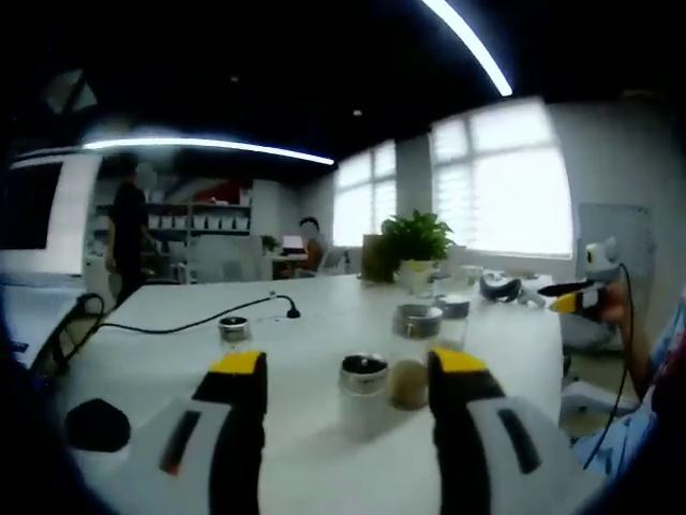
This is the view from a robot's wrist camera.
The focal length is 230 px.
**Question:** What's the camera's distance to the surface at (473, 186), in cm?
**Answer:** 227.7 cm

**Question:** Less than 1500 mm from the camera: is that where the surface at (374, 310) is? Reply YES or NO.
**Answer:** YES

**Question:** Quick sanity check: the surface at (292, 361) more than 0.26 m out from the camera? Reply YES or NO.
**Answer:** YES

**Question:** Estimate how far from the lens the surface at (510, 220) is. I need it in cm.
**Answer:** 192.0 cm

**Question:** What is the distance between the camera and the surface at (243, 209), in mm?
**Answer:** 4826 mm

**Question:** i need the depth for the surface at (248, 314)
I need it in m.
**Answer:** 0.545 m

